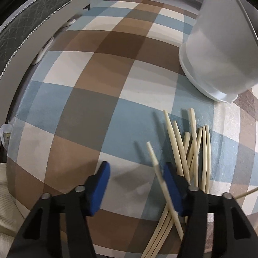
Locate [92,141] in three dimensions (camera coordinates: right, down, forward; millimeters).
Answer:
(-40, 14, 128)

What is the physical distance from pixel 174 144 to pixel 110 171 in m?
0.073

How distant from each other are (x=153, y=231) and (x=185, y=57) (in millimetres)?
221

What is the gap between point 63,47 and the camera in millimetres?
156

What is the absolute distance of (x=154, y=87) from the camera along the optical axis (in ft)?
0.466

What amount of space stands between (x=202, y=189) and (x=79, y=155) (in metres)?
0.151

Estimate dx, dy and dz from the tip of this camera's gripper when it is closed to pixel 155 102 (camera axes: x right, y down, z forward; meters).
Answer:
(0.023, -0.072, 0.010)

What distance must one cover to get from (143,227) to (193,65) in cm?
20.2

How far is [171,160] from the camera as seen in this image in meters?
0.126

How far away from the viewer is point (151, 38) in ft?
0.529

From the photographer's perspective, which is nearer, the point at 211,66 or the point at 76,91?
the point at 211,66

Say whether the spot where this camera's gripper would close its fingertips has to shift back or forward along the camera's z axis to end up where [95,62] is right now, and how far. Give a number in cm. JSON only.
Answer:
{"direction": "forward", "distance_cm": 2.0}

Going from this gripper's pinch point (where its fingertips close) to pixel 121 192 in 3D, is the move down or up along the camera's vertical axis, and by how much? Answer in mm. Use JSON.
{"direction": "down", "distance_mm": 27}

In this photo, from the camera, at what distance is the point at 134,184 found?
0.121 m

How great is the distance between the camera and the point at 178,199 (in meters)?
0.068

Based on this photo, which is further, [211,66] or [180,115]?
[180,115]

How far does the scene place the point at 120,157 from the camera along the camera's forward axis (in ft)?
0.413

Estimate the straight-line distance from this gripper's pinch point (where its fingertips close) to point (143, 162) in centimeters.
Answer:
1.0

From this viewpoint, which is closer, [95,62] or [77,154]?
[77,154]

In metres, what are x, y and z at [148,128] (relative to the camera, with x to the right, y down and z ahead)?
(0.021, -0.001, 0.132)

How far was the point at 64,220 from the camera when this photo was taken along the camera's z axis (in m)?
0.108

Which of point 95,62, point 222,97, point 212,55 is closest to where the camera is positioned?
point 212,55

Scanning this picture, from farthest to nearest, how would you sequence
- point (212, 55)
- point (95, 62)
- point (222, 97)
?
1. point (95, 62)
2. point (222, 97)
3. point (212, 55)

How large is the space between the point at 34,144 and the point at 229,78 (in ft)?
0.794

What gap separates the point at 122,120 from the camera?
133 mm

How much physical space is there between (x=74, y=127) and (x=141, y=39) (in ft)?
0.550

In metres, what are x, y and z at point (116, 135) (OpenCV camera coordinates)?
(-0.013, 0.007, 0.130)
